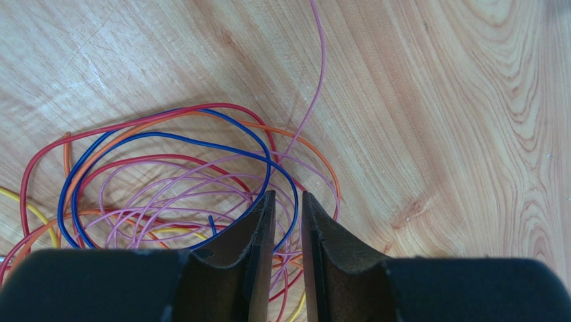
camera-to-point (175, 69) distance (centimeters): 12
Distance (point (175, 69), point (344, 27)) (centimeters): 8
distance point (429, 99) to point (466, 248) (centimeters): 14
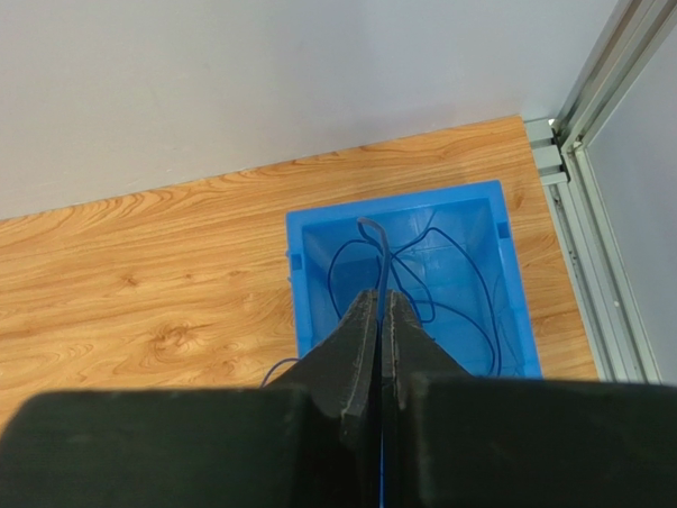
camera-to-point (118, 325) distance (centimeters): 47
Distance (point (118, 325), point (271, 289)) (centimeters): 15
distance point (415, 208) to point (155, 159) (centimeters): 25
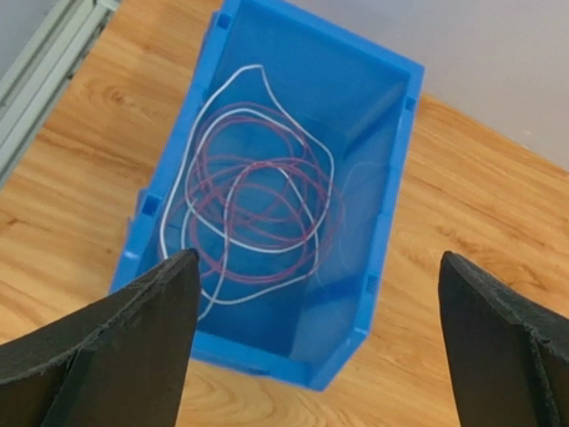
camera-to-point (499, 141) distance (centimeters): 54
Distance (point (483, 140), point (99, 74)) (centimeters): 37
distance point (75, 134) to point (359, 220) (centimeters): 23
